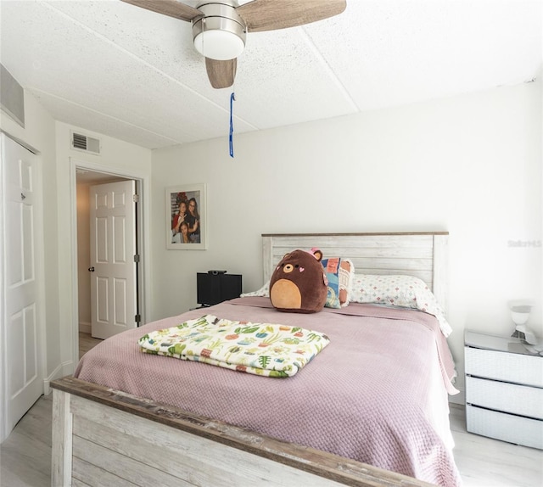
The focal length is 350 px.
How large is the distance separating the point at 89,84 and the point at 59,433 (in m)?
2.15

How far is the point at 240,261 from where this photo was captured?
3602 mm

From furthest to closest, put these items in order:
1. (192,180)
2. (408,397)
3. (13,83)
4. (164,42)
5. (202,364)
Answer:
(192,180) → (13,83) → (164,42) → (202,364) → (408,397)

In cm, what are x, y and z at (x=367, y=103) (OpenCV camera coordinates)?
(78, -112, 279)

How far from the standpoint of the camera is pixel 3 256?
2.27m

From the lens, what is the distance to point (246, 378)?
4.22ft

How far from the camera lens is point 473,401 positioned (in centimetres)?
226

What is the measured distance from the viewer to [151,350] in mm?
1529

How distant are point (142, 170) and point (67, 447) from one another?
10.2 feet

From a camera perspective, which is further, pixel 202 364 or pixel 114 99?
pixel 114 99

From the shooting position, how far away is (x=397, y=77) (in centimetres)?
233

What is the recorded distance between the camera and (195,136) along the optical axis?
11.9 feet

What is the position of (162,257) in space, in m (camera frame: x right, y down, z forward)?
(-1.30, 0.17, 4.13)

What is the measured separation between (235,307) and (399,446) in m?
1.63

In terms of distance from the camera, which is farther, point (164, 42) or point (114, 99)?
point (114, 99)

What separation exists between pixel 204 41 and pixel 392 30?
0.97 m

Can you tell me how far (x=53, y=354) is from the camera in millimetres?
3041

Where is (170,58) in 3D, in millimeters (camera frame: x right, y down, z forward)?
(-594, -1095, 2047)

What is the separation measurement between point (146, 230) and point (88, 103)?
1.69 meters

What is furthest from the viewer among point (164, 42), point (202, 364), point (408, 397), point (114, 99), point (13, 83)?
point (114, 99)

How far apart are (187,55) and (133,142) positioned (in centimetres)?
209

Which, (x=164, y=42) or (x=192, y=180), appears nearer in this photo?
(x=164, y=42)

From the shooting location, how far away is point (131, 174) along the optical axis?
389 cm
